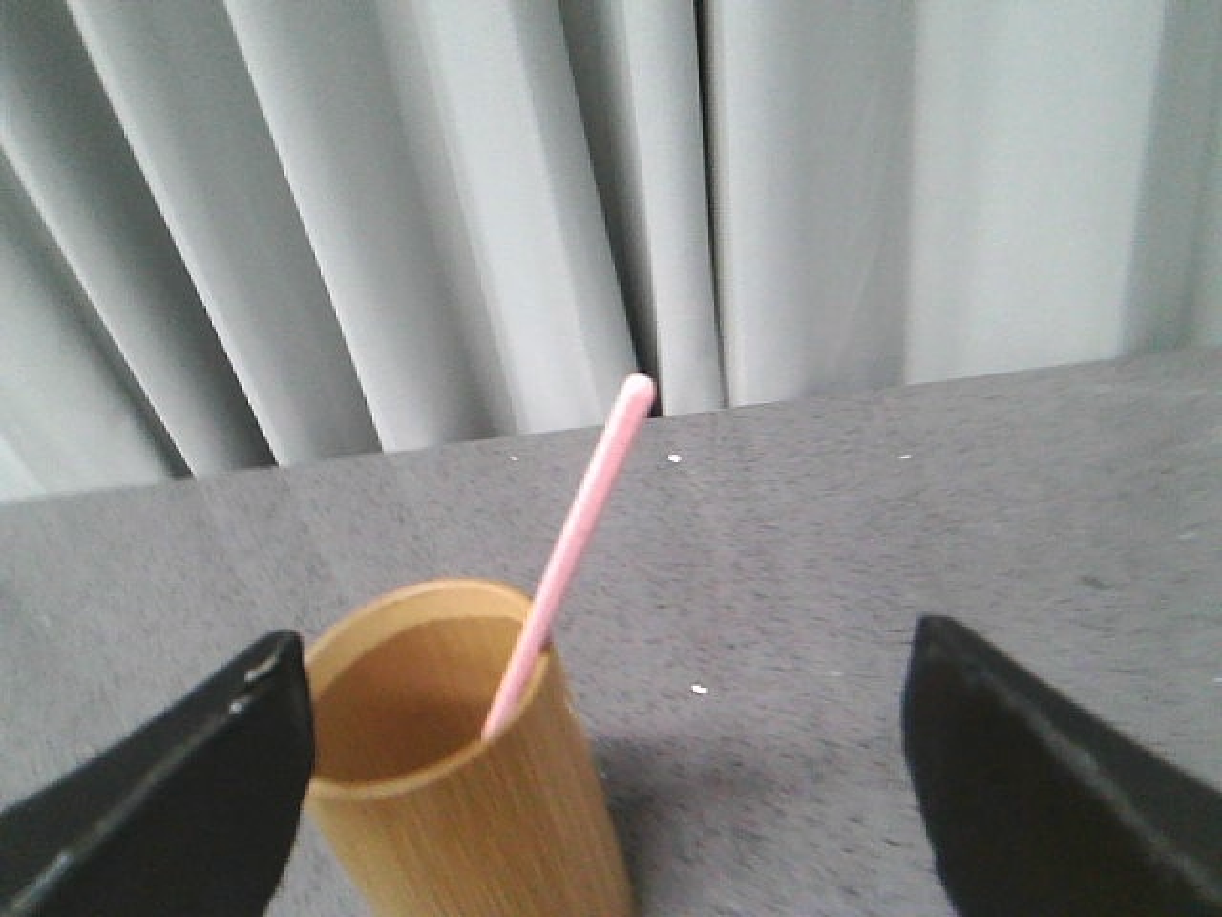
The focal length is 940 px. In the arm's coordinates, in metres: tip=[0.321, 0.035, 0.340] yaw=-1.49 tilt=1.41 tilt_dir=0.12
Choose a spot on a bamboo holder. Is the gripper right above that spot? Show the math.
Bamboo holder: at (451, 822)
Spot straight below the gripper: below the image
Gap right in the image ≈ -0.075 m
Gap up in the image ≈ 0.077 m
Image right, in the arm's axes = (cos(yaw), sin(yaw)) = (cos(-1.49), sin(-1.49)) = (0.081, -0.997)
Image up, in the arm's axes = (-sin(yaw), cos(yaw)) = (0.997, 0.081)
Move = gap right * image right + gap up * image up = -0.075 * (0.081, -0.997) + 0.077 * (0.997, 0.081) = (0.071, 0.081) m
Target = tip + move = (0.321, 0.035) + (0.071, 0.081) = (0.392, 0.116) m
Length of the move = sqrt(0.071^2 + 0.081^2) = 0.108 m
Lined up (within 0.02 m)? 0.108 >= 0.02, so no
